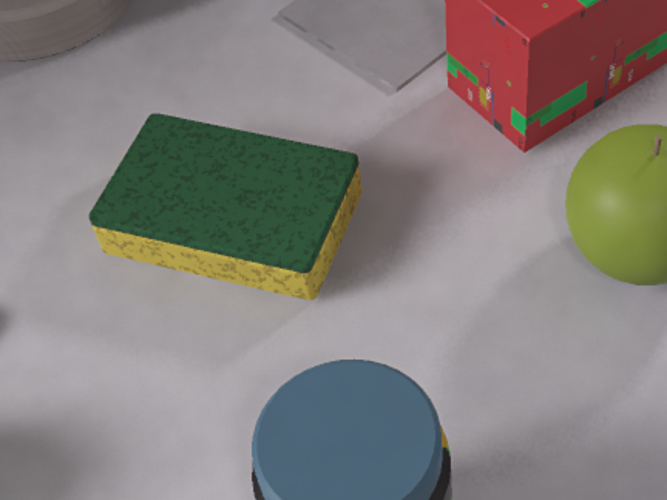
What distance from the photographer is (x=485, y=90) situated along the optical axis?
577mm

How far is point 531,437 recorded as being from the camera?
18.94 inches

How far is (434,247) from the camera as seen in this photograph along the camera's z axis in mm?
547

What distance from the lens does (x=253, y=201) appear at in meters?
0.54

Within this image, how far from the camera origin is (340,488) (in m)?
0.37

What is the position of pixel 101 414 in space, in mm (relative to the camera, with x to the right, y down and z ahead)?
(-99, 70, 510)

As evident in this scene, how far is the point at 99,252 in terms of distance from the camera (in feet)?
1.85

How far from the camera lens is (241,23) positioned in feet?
2.15

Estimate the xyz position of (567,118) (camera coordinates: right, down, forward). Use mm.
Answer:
(118, -67, 580)

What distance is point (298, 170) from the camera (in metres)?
0.55

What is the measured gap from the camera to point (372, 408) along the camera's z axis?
1.272 ft
